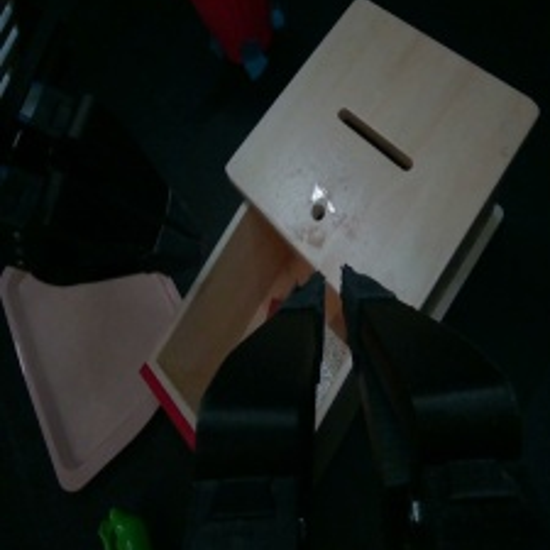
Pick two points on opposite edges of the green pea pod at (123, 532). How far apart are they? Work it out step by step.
True size ≈ 3.3 cm
Opposite edges: (99, 532), (145, 532)
Apparent size = 145 − 99 = 46 px
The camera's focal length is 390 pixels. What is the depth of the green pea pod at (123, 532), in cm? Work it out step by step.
Depth = focal length × true size ÷ apparent size = 390 × 3.3 ÷ 46 = 28.0 cm
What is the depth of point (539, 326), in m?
0.272
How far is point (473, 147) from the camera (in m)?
0.226
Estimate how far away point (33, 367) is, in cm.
35.8
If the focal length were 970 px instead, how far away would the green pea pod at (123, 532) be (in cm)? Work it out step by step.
Depth = focal length × true size ÷ apparent size = 970 × 3.3 ÷ 46 = 69.6 cm
